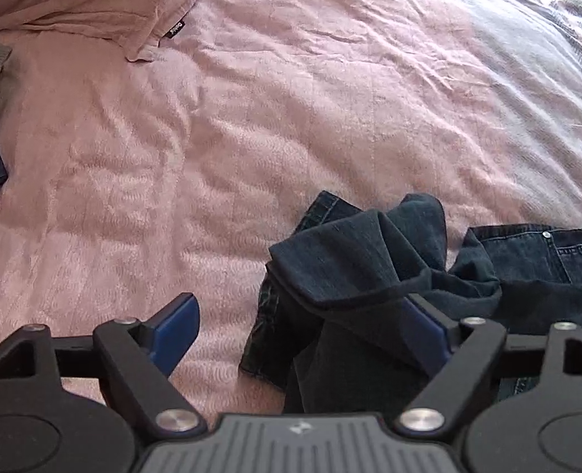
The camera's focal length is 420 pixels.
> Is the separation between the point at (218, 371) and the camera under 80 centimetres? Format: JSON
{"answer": true}
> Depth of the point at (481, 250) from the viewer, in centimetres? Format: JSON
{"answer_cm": 36.6}
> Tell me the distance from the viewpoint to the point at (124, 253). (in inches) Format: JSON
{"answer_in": 15.1}
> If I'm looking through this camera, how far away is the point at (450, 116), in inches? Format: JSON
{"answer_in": 18.6}
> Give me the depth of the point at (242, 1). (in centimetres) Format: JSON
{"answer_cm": 55.2}
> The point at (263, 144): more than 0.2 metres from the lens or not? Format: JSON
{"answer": true}
